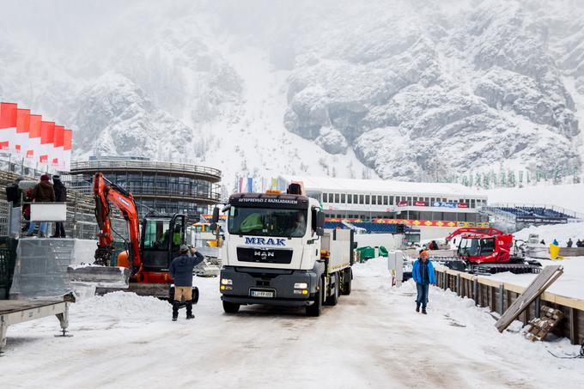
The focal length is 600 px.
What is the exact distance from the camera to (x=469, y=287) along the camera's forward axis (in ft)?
70.3

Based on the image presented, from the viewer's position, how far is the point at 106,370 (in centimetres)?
896

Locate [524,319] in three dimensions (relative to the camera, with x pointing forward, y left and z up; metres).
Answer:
(14.54, -5.64, -3.05)

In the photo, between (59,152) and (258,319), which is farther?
(59,152)

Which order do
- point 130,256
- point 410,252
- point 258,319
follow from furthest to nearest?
1. point 410,252
2. point 130,256
3. point 258,319

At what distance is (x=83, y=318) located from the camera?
1498 cm

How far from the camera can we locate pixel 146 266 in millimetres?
20016

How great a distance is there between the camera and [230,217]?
16766 millimetres

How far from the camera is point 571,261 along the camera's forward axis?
47438 millimetres

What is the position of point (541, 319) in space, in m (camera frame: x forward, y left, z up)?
(13.02, -5.43, -2.73)

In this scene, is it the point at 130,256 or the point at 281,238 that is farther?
the point at 130,256

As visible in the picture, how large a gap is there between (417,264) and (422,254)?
0.54 meters

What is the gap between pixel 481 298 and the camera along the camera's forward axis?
1934cm

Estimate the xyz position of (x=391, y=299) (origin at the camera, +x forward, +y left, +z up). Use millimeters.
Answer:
(23859, -3955, -4178)

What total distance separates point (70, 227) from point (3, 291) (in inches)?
324

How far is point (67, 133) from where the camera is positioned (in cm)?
4200

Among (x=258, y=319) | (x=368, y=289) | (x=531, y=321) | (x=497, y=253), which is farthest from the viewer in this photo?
(x=497, y=253)

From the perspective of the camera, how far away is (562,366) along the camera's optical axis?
33.9ft

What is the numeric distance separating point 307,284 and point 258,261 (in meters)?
1.47

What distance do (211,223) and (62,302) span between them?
17.6 feet

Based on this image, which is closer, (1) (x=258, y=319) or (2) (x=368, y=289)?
(1) (x=258, y=319)

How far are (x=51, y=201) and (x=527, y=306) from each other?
13.3 meters

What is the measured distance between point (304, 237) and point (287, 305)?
74.8 inches
